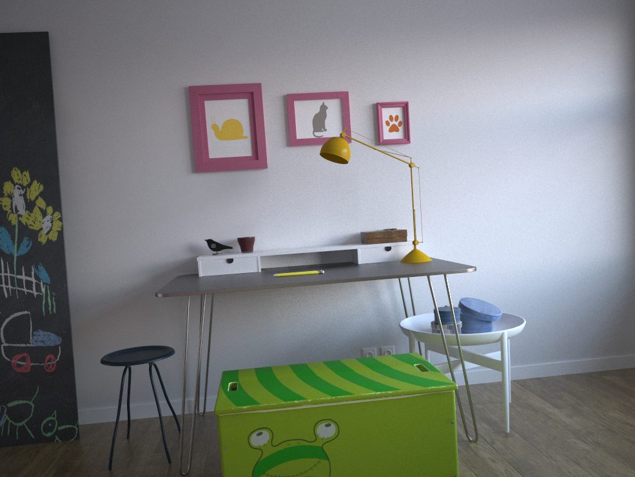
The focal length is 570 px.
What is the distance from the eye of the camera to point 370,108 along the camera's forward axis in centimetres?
311

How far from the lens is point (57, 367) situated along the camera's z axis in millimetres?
2783

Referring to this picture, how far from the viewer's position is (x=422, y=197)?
316 cm

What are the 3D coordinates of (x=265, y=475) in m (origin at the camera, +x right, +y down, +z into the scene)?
(-0.17, 0.78, 1.84)

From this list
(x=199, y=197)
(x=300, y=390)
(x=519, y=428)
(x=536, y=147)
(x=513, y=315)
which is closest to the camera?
(x=300, y=390)

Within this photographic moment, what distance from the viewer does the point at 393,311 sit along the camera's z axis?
10.4ft

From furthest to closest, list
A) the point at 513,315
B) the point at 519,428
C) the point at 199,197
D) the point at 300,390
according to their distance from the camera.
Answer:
the point at 199,197
the point at 513,315
the point at 519,428
the point at 300,390

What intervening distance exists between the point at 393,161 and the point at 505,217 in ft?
2.35

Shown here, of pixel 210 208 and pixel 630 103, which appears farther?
pixel 630 103

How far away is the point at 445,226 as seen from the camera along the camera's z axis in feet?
10.4

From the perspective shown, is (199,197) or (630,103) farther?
(630,103)

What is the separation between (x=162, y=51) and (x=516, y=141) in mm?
1955

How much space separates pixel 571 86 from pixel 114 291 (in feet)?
8.98

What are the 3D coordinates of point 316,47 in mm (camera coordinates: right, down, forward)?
(-7, -1004, 3069)

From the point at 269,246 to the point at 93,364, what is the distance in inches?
44.0

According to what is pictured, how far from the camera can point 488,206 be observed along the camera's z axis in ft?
10.5

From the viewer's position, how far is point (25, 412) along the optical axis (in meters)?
2.75

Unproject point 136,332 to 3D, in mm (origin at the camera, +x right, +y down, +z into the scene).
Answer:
(-958, 496, 3009)

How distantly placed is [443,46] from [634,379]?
210cm

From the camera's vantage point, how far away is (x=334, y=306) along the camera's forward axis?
10.2ft

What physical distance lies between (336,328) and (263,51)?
1.52m

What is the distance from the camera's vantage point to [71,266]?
9.72 ft

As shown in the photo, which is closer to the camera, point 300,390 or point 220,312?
point 300,390
